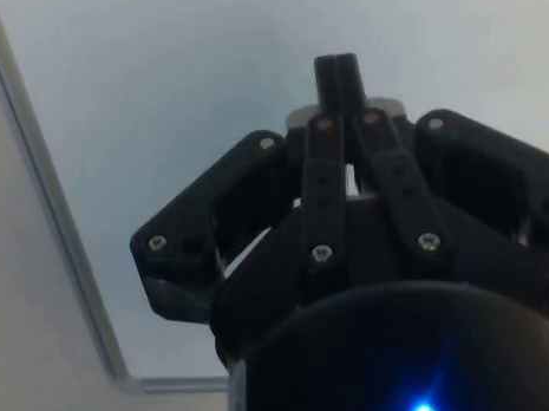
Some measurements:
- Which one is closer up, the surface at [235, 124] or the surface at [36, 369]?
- The surface at [235, 124].
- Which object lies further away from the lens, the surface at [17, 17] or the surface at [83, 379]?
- The surface at [83, 379].
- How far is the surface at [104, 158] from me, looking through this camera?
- Roughly 16.5 inches.
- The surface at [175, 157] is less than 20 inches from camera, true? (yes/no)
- Yes.
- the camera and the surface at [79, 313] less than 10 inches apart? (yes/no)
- No.
